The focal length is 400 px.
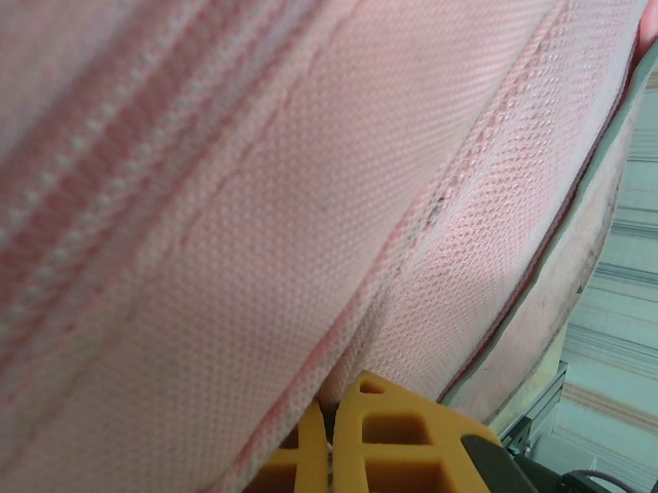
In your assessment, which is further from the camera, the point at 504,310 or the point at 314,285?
the point at 504,310

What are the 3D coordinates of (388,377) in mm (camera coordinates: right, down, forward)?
(16, 33, 99)

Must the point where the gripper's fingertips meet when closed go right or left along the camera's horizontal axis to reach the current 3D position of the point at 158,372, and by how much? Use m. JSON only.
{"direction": "left", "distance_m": 0.022}

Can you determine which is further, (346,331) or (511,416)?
(511,416)

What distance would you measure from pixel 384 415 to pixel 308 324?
2.5 centimetres

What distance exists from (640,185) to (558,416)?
426mm

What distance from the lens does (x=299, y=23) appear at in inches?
1.88

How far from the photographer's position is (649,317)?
0.62m

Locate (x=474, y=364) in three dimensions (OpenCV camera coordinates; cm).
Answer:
(5.1, 4.1, 13.5)

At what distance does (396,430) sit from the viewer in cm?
7.3

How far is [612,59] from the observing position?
0.10 meters

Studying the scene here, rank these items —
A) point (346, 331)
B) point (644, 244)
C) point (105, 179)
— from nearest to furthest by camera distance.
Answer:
point (105, 179) → point (346, 331) → point (644, 244)

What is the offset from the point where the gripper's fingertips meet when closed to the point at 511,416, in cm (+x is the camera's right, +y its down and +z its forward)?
(23.3, 18.2, 40.4)

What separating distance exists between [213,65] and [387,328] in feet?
0.20

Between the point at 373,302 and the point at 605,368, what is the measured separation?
0.78 metres

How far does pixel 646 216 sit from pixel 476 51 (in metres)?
0.72

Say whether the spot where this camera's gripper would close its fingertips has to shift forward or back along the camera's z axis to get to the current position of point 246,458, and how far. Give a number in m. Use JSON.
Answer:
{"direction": "back", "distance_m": 0.034}

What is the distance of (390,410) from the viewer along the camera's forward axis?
7.2cm

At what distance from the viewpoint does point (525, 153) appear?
0.09 m

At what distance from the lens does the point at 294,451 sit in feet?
0.20

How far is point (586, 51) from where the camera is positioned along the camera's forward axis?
89 millimetres

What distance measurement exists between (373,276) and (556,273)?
10.7 centimetres

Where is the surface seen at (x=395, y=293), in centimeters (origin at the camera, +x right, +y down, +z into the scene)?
(1.3, 0.9, 7.6)

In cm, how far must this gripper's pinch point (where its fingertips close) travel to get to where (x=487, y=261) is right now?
5.2

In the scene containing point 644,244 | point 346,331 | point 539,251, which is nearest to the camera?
point 346,331

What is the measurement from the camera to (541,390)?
58.9 centimetres
